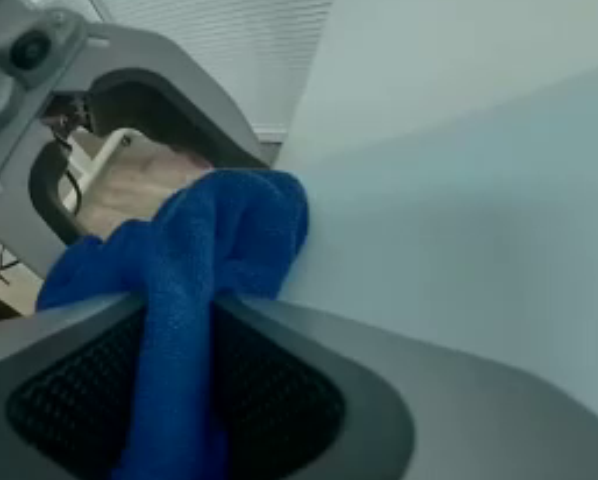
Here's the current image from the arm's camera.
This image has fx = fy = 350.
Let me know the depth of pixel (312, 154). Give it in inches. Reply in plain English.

Maybe 9.2 inches.

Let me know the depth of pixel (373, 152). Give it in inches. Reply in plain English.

Maybe 8.7 inches.

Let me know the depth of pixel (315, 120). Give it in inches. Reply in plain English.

Maybe 9.8 inches.

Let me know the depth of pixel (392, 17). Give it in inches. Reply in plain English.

Maybe 11.1 inches.

